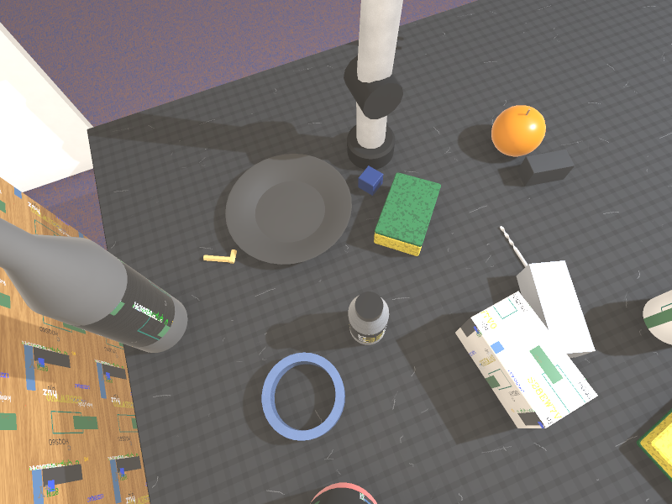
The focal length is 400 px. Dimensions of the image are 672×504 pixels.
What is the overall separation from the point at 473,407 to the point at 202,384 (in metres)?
0.33

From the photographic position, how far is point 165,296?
474 mm

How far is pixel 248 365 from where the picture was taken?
1.637 feet

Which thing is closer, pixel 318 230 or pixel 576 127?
pixel 318 230

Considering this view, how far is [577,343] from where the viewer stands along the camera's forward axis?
1.463ft

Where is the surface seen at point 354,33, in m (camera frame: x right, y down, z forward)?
(0.094, -1.134, 2.052)

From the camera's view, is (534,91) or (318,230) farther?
(534,91)

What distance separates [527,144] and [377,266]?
27.3 cm

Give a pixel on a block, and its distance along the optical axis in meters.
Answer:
(556, 305), 0.465 meters

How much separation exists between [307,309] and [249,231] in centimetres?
14.2

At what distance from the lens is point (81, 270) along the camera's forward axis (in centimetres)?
33.8

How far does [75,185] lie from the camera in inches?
69.18

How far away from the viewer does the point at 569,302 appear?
1.525 ft

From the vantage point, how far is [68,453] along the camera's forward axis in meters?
0.61

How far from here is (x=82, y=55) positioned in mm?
2099

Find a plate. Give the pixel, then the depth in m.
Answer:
(288, 208), 0.584 m

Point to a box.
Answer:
[524, 364]

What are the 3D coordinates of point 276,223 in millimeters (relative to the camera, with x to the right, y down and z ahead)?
(-86, -41, 575)

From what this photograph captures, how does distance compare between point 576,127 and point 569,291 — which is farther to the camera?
point 576,127

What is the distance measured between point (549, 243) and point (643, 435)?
245 millimetres
